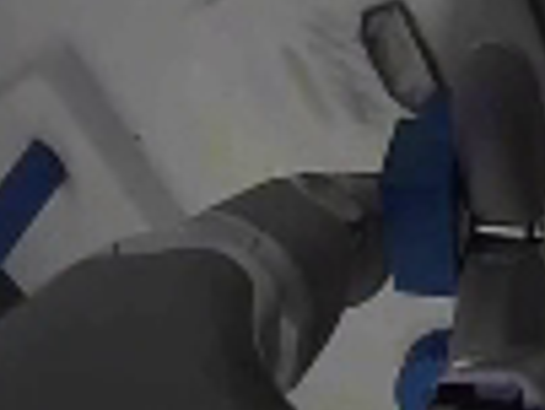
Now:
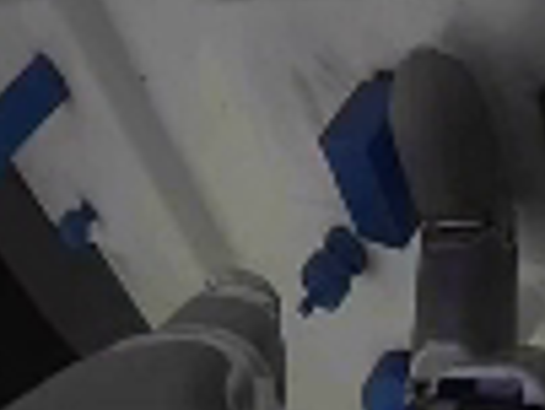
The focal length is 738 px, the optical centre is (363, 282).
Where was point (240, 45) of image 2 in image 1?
[230, 43]
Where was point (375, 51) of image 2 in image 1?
out of view
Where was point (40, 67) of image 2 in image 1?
[34, 153]
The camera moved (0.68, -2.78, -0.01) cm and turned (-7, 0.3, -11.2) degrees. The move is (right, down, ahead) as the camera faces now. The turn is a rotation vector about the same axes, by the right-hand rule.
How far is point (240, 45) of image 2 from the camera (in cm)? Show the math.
In image 1: (230, 43)
Lens distortion: too large to triangulate
Depth by eye ≈ 16.1 cm
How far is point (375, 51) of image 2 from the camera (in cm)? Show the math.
In image 1: out of view, so can't triangulate
Depth by eye ≈ 13.4 cm
